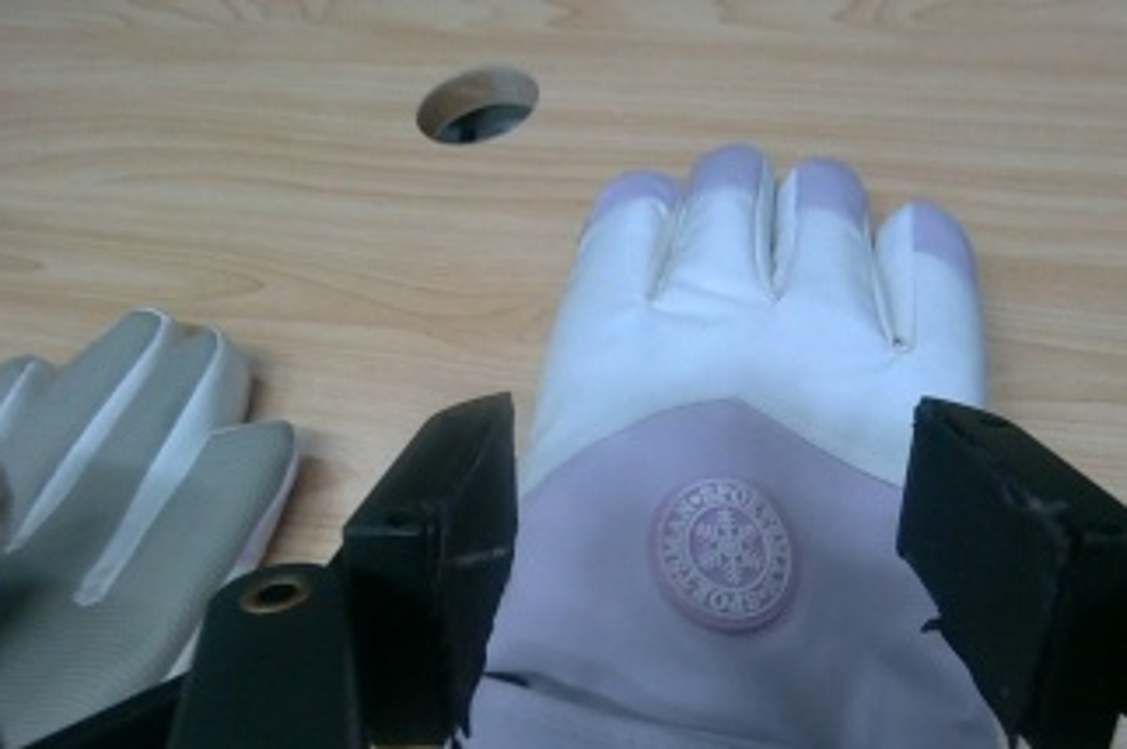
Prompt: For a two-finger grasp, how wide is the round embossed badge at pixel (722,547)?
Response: The round embossed badge at pixel (722,547) is roughly 2.6 cm across.

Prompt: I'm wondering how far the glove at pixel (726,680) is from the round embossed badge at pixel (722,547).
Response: The actual distance between the round embossed badge at pixel (722,547) and the glove at pixel (726,680) is close to 2.4 cm.

